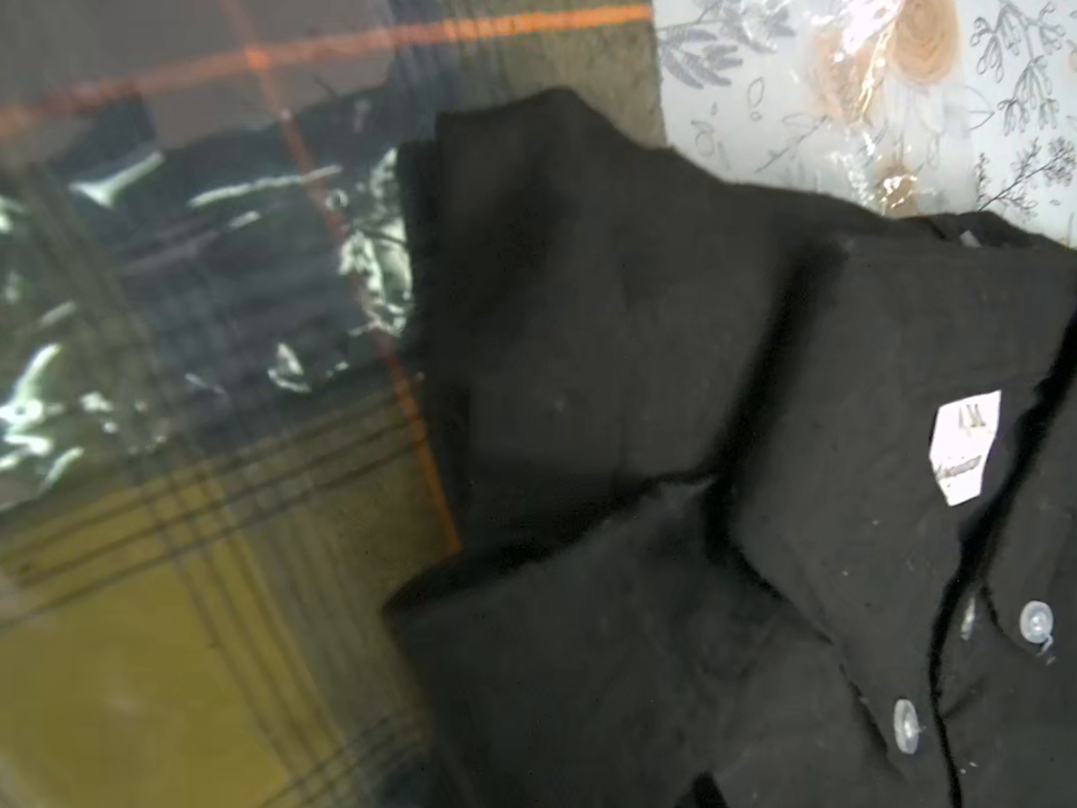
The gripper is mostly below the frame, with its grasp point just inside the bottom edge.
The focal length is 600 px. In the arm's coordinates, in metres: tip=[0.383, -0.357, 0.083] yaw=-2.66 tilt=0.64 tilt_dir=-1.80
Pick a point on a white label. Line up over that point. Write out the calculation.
White label: pixel (966, 423)
Where the gripper would land: (618, 799)
Error right in the picture ≈ 0.103 m
Error up in the picture ≈ 0.059 m
Picture right, in the arm's axes = (cos(yaw), sin(yaw)) = (cos(-2.66), sin(-2.66)) = (-0.886, -0.463)
Picture up, in the arm's axes = (-sin(yaw), cos(yaw)) = (0.463, -0.886)
Move = error right × picture right + error up × picture up = 0.103 × (-0.886, -0.463) + 0.059 × (0.463, -0.886) = (-0.064, -0.100) m
Goal = tip + move = (0.383, -0.357) + (-0.064, -0.100) = (0.319, -0.457) m
Length of the move = √((-0.064)² + (-0.100)²) = 0.119 m
Already lined up (within 0.02 m)? 0.119 ≥ 0.02, so no
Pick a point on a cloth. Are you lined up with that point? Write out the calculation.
Cloth: pixel (724, 586)
Where the gripper would land: (618, 799)
Error right in the picture ≈ 0.022 m
Error up in the picture ≈ 0.030 m
Picture right, in the arm's axes = (cos(yaw), sin(yaw)) = (cos(-2.66), sin(-2.66)) = (-0.886, -0.463)
Picture up, in the arm's axes = (-sin(yaw), cos(yaw)) = (0.463, -0.886)
Move = error right × picture right + error up × picture up = 0.022 × (-0.886, -0.463) + 0.030 × (0.463, -0.886) = (-0.006, -0.037) m
Goal = tip + move = (0.383, -0.357) + (-0.006, -0.037) = (0.377, -0.394) m
Length of the move = √((-0.006)² + (-0.037)²) = 0.037 m
Lined up (within 0.02 m)? 0.037 ≥ 0.02, so no
